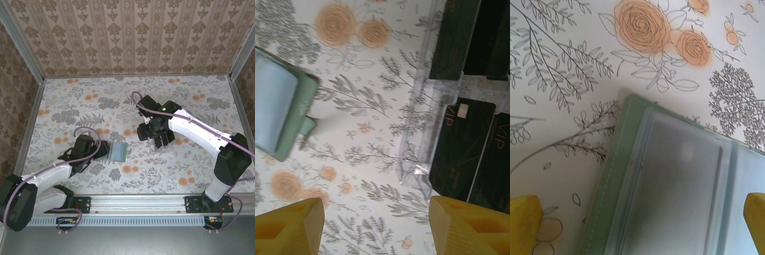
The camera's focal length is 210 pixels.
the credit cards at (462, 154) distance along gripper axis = 7 centimeters
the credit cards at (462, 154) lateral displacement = Right 7 centimeters
